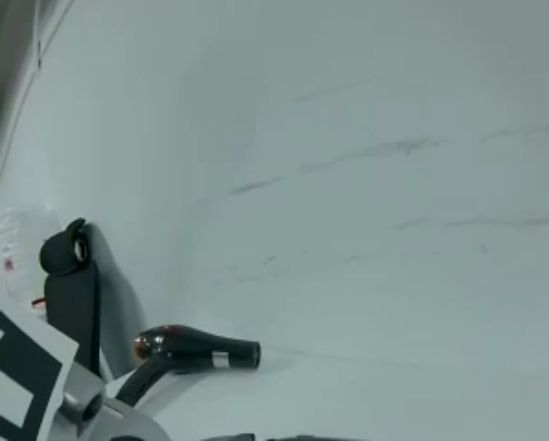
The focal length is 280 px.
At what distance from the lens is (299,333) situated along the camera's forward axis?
44.9 centimetres

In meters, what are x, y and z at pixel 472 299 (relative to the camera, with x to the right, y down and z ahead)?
(0.258, 0.089, 0.305)

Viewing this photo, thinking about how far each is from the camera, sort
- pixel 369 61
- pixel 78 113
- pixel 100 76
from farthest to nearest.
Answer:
pixel 78 113, pixel 100 76, pixel 369 61

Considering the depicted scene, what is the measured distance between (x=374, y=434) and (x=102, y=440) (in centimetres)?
25.4

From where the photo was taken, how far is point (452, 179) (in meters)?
0.326

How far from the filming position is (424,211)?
34.5 centimetres

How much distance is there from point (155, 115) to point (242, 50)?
26.8 cm

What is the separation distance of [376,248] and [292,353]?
0.237 m

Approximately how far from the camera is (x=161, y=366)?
1.290 ft

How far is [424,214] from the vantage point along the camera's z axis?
0.345 meters

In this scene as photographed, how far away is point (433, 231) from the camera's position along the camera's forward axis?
0.338 m

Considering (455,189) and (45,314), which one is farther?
(45,314)

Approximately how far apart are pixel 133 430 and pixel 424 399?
31.3 cm

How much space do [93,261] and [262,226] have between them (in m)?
0.624

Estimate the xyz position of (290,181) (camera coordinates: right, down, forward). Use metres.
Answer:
(0.025, -0.062, 0.455)

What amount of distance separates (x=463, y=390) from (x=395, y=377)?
93mm

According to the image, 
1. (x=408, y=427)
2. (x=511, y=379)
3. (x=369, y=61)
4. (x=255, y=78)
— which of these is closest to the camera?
(x=408, y=427)

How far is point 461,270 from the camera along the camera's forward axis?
0.315m

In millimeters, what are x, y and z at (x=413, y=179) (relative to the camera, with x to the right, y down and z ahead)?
(179, -59, 353)

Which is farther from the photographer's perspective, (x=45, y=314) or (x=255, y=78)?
(x=45, y=314)

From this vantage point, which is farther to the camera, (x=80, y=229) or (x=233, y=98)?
(x=80, y=229)

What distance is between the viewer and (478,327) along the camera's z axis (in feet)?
0.976

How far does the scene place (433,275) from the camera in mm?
335
